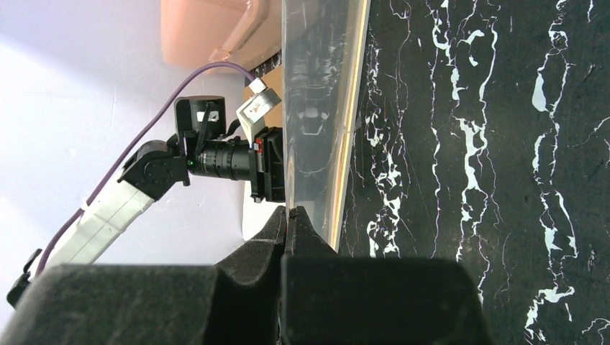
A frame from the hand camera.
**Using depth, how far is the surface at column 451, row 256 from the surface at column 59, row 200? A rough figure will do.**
~0.83 metres

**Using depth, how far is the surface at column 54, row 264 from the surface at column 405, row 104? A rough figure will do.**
~0.49 metres

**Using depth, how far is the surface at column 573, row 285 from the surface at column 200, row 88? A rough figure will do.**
~0.85 metres

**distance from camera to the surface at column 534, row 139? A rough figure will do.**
~0.22 metres

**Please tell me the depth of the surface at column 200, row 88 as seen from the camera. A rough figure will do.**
~0.84 metres

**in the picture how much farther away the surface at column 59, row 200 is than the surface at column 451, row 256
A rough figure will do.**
~0.43 metres

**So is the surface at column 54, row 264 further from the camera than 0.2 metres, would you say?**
yes

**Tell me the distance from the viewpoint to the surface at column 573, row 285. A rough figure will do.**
~0.20 metres

